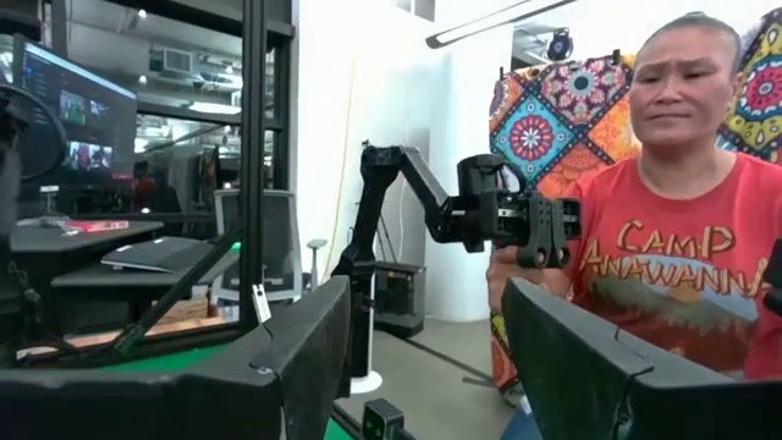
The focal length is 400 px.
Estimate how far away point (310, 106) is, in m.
3.412
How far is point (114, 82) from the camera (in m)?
1.393
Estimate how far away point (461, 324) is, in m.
3.558
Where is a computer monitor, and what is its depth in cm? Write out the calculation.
Position in the image: (93, 104)
Edges: (75, 64), (75, 185)
Size in the image = 185 - 64 = 121 px
Real size ≈ 35.5 cm
Distance = focal length * real size / size in the image = 400 * 35.5 / 121 = 117.4 cm
